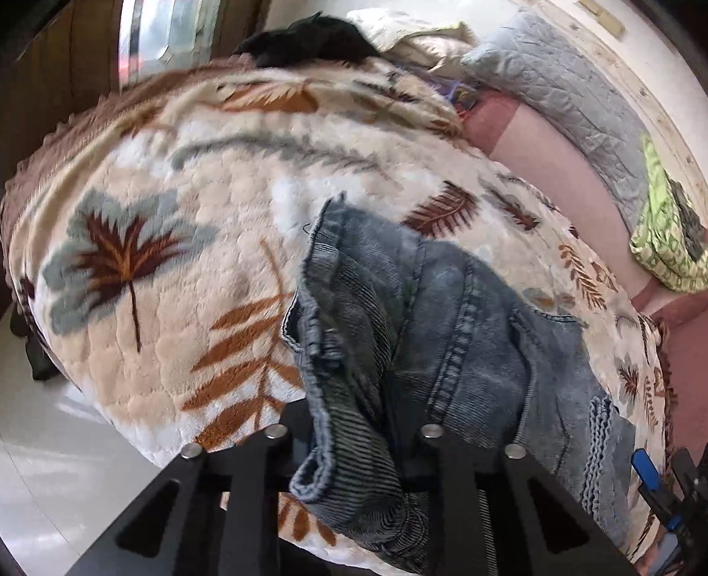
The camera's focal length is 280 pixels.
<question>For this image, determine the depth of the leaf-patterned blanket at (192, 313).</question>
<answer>Along the camera's viewing axis, the leaf-patterned blanket at (192, 313) is 13.5 cm out.</answer>
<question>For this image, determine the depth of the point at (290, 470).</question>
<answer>Along the camera's viewing axis, the point at (290, 470) is 6.4 cm out.</answer>
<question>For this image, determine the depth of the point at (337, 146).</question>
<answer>Along the camera's viewing axis, the point at (337, 146) is 27.6 cm out.</answer>
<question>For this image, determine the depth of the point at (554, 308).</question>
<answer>Along the camera's viewing axis, the point at (554, 308) is 28.1 cm out.</answer>
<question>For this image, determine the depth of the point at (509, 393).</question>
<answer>Along the camera's viewing axis, the point at (509, 393) is 11.9 cm out.</answer>
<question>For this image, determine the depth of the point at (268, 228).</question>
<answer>Along the camera's viewing axis, the point at (268, 228) is 18.2 cm out.</answer>
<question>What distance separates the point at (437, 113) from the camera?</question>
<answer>The point at (437, 113) lies at roughly 48.8 cm from the camera.</answer>
